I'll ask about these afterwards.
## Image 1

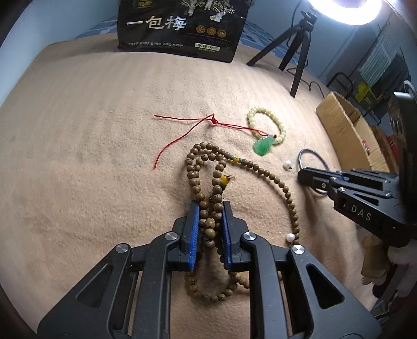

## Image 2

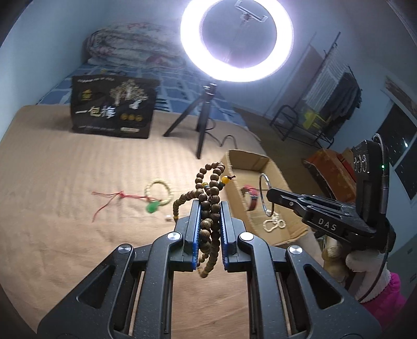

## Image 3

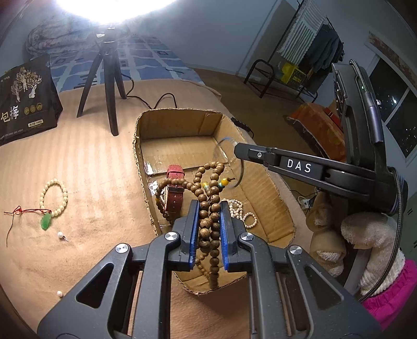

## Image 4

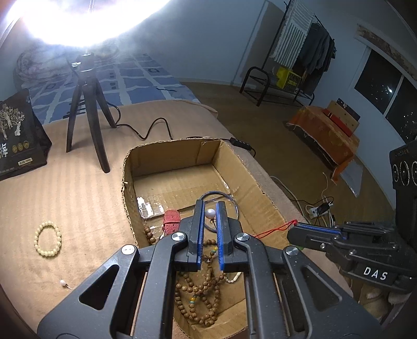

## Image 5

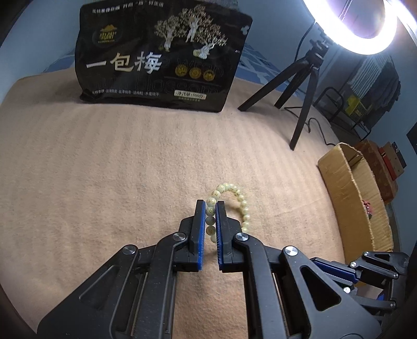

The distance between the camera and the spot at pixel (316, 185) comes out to 229 millimetres.
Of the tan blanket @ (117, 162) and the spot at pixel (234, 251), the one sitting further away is the tan blanket @ (117, 162).
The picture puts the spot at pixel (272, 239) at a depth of 153 millimetres.
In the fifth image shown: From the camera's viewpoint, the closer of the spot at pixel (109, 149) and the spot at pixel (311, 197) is the spot at pixel (109, 149).
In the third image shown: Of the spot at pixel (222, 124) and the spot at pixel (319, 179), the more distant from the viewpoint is the spot at pixel (222, 124).
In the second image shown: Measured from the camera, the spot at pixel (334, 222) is 105 millimetres away.
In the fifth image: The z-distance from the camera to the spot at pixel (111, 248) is 103 millimetres.
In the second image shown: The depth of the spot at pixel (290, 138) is 2039 millimetres.
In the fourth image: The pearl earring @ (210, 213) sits 239 millimetres from the camera.
